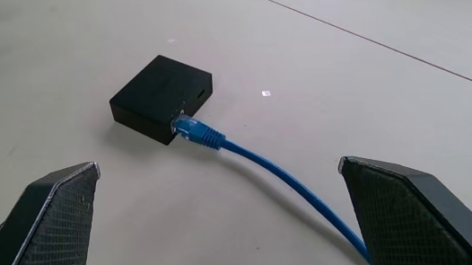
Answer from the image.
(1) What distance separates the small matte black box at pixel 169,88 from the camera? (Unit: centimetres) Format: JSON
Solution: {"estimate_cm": 23.2}
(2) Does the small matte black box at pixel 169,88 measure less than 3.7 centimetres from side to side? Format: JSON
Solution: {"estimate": false}
